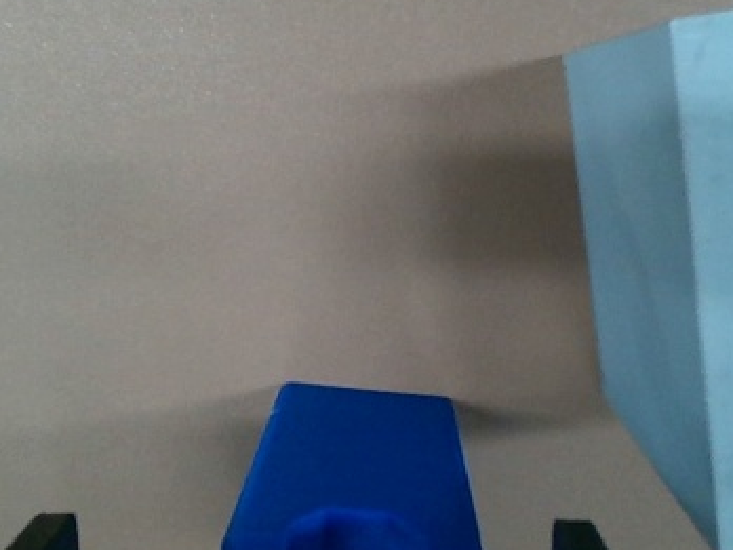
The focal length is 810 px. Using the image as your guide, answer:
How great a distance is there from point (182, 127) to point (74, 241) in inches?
1.59

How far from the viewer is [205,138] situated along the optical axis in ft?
0.660

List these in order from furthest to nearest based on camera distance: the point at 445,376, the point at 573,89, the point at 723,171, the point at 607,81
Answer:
the point at 445,376 > the point at 573,89 > the point at 607,81 > the point at 723,171

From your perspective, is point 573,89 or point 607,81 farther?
point 573,89

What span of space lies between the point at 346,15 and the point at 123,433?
122 mm

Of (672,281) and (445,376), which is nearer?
(672,281)

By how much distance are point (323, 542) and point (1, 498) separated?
118 millimetres

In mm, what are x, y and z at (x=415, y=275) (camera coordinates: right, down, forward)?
(13, 0, 207)

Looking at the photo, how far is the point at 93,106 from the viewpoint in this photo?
0.657ft

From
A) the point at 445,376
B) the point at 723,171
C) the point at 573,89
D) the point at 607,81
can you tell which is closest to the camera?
the point at 723,171

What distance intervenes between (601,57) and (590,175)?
3.3cm

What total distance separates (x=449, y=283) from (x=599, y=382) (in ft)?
0.156

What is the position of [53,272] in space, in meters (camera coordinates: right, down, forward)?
(-0.080, -0.001, 0.209)

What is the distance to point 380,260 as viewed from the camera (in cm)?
20.7

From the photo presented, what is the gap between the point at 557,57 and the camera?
0.643ft

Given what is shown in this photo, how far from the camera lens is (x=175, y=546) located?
224mm

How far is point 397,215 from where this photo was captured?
0.670 feet

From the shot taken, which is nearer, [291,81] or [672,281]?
[672,281]

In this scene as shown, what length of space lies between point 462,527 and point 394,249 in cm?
7.7

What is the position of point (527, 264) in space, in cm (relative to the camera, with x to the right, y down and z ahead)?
(4.1, -0.3, 20.6)

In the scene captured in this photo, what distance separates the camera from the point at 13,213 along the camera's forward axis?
206 mm

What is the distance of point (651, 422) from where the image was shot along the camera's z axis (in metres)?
0.169

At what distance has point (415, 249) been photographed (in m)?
0.206
